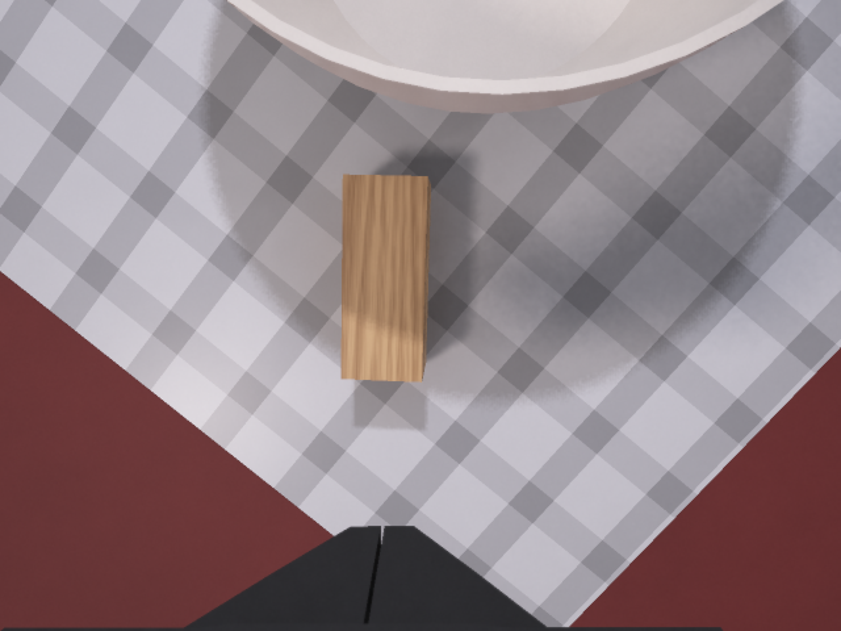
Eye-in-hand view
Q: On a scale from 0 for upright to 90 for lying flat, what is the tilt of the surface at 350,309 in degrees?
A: 90
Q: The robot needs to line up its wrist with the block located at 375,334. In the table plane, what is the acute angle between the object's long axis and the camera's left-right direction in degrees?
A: 88
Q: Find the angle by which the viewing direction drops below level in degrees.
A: 82
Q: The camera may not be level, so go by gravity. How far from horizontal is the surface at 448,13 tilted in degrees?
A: 0
